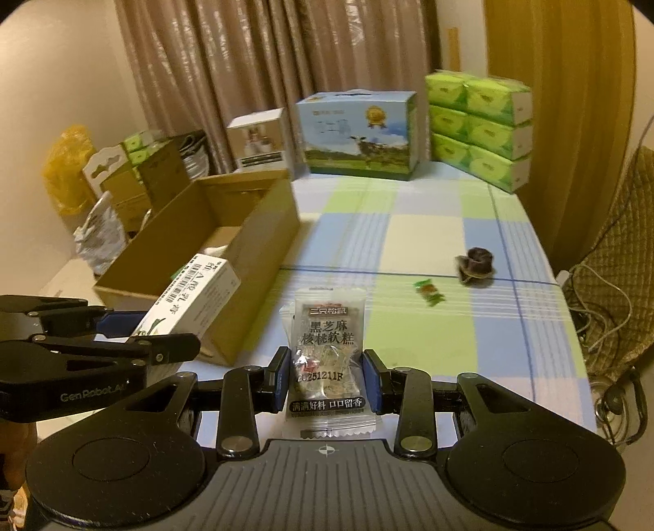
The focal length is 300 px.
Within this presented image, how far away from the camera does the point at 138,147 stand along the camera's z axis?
1268 millimetres

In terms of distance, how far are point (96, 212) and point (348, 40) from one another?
1.405m

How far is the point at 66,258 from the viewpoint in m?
1.316

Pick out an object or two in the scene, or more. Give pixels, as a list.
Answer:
- clear snack packet (327,346)

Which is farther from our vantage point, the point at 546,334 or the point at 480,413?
the point at 546,334

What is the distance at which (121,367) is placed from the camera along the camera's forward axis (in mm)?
113

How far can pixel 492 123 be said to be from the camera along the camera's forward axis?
53.2 centimetres

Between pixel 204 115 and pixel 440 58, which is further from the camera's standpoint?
pixel 204 115

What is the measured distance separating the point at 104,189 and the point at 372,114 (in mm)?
1240

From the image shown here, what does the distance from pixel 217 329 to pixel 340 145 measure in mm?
552

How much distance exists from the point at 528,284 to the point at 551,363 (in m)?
0.149

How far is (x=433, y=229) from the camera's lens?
0.548 m

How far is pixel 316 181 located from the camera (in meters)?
0.756

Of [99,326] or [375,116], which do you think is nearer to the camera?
[99,326]

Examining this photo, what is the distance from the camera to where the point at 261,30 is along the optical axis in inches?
45.43

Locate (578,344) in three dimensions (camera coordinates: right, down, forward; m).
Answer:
(0.358, 0.087, 0.317)

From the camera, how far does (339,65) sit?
127.8 centimetres

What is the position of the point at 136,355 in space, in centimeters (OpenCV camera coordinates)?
(-10.1, 3.9, 13.7)
